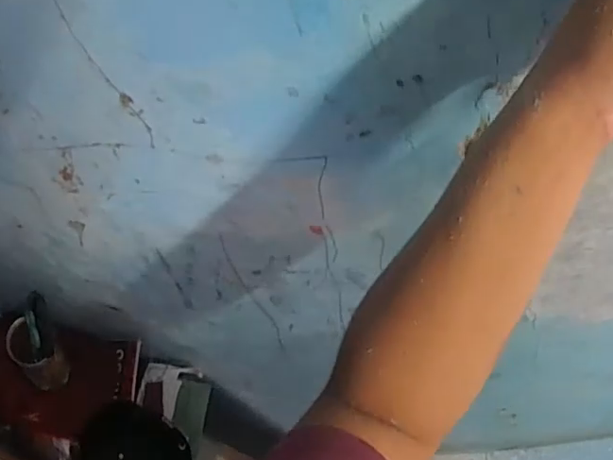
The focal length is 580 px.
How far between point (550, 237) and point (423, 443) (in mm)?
156

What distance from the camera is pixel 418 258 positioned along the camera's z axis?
0.32 meters

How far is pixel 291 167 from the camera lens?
503 mm

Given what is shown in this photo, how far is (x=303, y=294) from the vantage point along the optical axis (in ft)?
2.31

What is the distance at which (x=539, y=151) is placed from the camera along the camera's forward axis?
0.842 ft

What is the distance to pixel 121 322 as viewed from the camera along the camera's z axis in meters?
0.88

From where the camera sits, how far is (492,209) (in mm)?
280

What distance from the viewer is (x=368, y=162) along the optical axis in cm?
48.1

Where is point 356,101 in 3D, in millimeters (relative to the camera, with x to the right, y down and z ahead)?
(36, -95, 423)

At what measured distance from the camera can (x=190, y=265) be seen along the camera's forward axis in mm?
688

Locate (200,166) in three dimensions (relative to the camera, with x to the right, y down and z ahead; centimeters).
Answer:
(-9.7, -5.4, 52.1)

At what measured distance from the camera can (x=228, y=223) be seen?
596 millimetres

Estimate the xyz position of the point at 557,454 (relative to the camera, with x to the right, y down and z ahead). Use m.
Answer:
(0.626, 0.629, 1.385)
